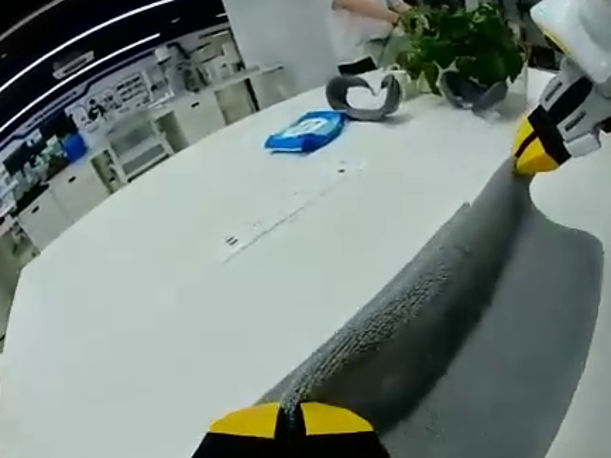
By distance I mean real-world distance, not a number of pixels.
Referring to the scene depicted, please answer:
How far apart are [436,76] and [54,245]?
1092mm

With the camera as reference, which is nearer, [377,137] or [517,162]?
[517,162]

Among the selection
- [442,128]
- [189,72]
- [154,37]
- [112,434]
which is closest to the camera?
[112,434]

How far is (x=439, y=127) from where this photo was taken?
1.755 ft

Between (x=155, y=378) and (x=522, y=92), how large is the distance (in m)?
1.066

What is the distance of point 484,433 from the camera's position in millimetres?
129

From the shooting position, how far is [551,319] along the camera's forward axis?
0.175 meters

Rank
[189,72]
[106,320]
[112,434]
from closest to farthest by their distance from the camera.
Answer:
1. [112,434]
2. [106,320]
3. [189,72]

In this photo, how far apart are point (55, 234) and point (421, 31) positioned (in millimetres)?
2684

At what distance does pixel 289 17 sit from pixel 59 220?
289.1 cm

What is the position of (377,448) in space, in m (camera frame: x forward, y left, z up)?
(0.066, -0.021, -0.061)

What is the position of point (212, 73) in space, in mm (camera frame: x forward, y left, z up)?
(3061, 1063, 1849)

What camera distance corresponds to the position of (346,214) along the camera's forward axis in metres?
0.364

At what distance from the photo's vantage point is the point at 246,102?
144.34 inches

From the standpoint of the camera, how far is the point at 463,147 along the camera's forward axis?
44.9 cm

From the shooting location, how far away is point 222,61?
3118mm

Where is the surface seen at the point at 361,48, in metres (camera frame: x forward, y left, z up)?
(1.349, -0.293, 0.957)

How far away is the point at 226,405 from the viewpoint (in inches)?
7.86

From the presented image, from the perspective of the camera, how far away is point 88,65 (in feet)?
13.027

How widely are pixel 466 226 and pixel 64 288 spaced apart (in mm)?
612

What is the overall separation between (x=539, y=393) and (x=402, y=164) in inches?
14.51

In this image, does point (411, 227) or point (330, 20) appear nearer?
point (411, 227)

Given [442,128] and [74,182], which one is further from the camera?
[74,182]
